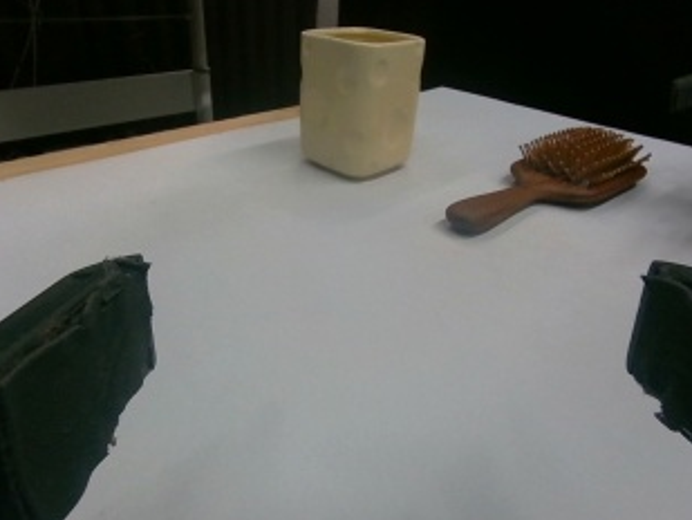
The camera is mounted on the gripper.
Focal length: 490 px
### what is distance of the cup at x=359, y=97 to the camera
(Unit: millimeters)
374 millimetres.

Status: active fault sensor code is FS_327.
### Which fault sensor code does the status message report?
The status message reports fault sensor code FS_327.

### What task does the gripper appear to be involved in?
The gripper is open over the table and may be about to pick something up, though the exact task isn't clear.

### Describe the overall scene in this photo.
A pale yellow, cup-like container with rounded dimples and a brown hairbrush sit on a white tabletop. Two dark, worn gripper fingers reach in from the left and right edges. The background is mostly dark, with part of a grey frame visible at the upper left.

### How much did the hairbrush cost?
I can't tell the hairbrush's price from the photo.

